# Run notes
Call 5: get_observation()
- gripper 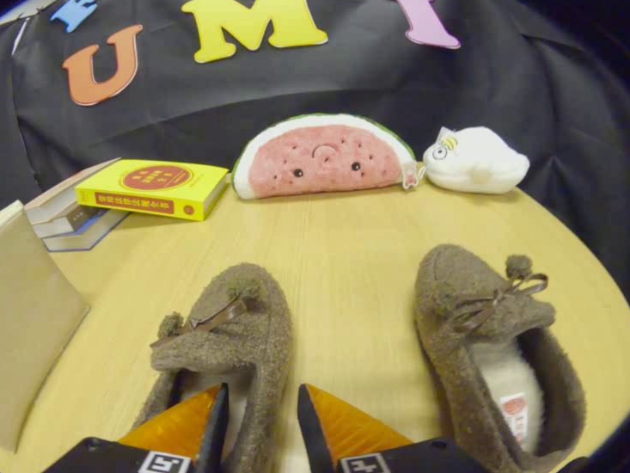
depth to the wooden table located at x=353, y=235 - 35 centimeters
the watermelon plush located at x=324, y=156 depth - 42 centimeters
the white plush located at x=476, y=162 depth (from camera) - 40 centimeters
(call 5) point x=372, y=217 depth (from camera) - 40 centimeters
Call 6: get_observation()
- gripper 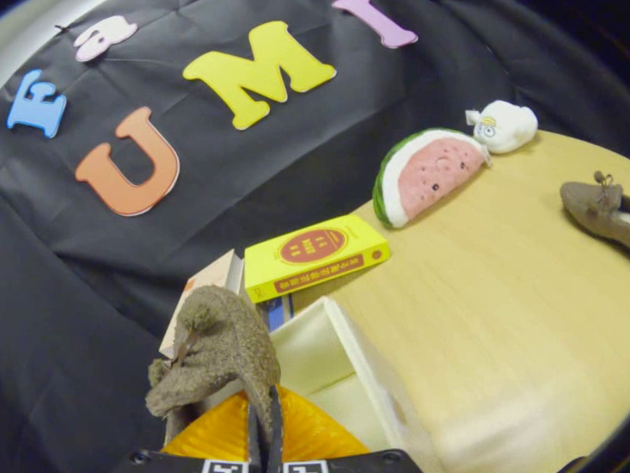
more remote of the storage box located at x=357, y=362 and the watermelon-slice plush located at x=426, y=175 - the watermelon-slice plush
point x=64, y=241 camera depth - 68 centimeters
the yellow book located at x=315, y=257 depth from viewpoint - 50 centimeters
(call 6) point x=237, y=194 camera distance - 77 centimeters
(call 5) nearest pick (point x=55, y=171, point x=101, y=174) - point x=101, y=174
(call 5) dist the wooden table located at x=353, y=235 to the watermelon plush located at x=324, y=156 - 16 centimeters
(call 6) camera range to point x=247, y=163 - 75 centimeters
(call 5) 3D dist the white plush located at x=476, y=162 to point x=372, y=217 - 23 centimeters
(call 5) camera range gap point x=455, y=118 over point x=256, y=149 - 23 centimeters
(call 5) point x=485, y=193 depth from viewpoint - 45 centimeters
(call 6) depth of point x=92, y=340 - 63 centimeters
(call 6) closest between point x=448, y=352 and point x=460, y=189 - point x=448, y=352
